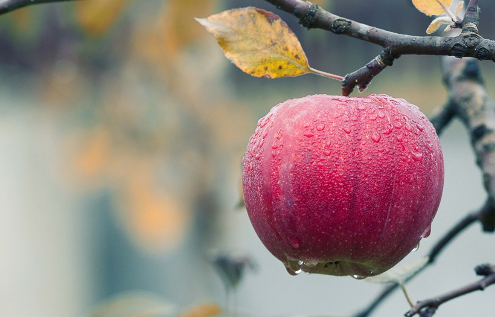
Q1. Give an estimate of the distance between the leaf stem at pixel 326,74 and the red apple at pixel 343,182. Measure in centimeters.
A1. Around 4.3 centimeters, point to point.

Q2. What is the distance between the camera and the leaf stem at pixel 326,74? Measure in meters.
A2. Estimated at 0.324 meters.

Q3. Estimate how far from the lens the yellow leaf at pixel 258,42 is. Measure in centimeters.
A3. The camera is 33.1 centimeters from the yellow leaf at pixel 258,42.

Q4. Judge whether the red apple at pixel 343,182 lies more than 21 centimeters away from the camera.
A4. yes

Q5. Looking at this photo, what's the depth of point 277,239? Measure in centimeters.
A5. It's 32.7 centimeters away.

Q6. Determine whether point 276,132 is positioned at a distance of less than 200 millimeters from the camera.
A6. no

